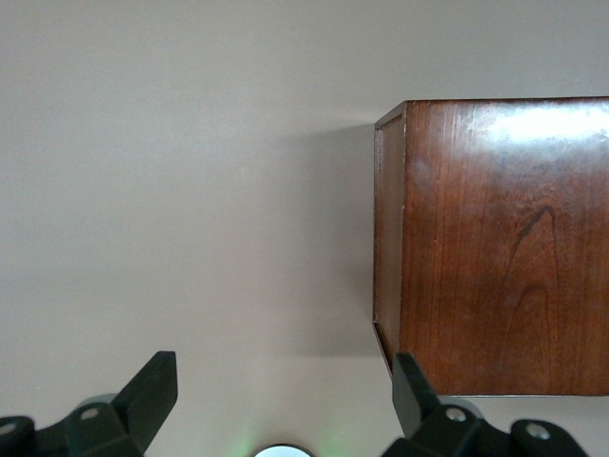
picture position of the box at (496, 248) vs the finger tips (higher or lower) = higher
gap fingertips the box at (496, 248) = 33.0 cm
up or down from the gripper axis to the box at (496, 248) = up
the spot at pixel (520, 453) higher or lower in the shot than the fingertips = lower
